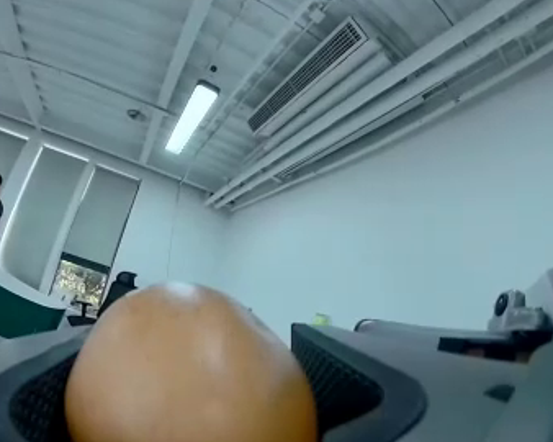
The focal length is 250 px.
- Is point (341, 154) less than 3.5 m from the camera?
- Yes
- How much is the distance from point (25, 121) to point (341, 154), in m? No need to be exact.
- About 4.0 m
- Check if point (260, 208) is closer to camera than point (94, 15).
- No
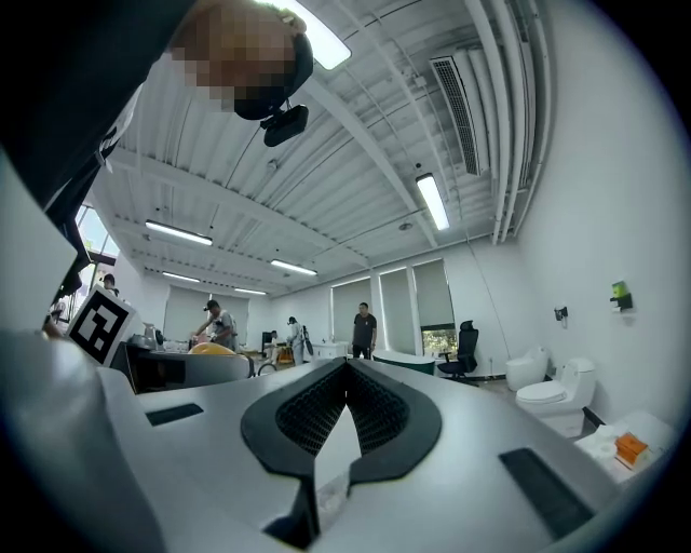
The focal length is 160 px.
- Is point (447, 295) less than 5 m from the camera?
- Yes
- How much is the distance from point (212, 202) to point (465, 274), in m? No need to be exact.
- About 4.5 m
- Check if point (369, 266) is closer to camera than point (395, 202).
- No
